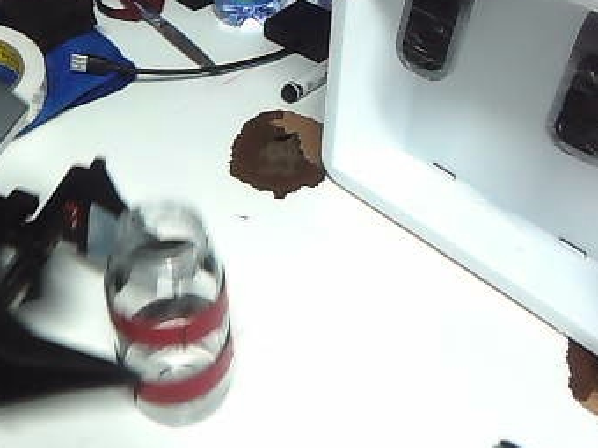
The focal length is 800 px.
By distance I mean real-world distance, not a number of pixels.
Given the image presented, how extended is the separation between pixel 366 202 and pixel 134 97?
0.230m

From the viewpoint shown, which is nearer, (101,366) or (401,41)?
(101,366)

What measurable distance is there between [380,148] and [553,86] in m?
0.166

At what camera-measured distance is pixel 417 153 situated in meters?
0.602

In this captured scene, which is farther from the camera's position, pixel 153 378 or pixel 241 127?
pixel 241 127

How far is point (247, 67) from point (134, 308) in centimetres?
38.4

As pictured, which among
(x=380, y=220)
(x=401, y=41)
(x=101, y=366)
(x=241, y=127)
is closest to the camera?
(x=101, y=366)

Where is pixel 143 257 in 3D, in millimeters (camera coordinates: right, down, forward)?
(-76, 16, 385)

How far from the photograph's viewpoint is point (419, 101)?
563mm

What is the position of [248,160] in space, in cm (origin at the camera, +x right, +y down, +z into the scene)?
(-4.0, -5.0, 63.1)

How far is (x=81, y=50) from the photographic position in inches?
27.36

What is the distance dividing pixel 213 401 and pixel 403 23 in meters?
0.248

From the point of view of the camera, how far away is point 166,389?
42.2 cm

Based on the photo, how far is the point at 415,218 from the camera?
566 millimetres

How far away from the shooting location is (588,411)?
0.477m

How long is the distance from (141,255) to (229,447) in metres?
0.135

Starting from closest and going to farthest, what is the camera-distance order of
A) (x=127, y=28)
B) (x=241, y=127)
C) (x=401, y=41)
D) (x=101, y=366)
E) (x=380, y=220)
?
(x=101, y=366) < (x=401, y=41) < (x=380, y=220) < (x=241, y=127) < (x=127, y=28)

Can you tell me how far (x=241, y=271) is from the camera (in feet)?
1.791

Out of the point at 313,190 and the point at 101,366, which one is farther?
the point at 313,190

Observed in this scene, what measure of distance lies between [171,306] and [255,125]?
303mm

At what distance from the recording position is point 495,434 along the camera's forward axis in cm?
46.3

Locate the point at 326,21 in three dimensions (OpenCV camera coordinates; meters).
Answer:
(0.024, -0.186, 0.750)

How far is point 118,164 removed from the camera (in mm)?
622
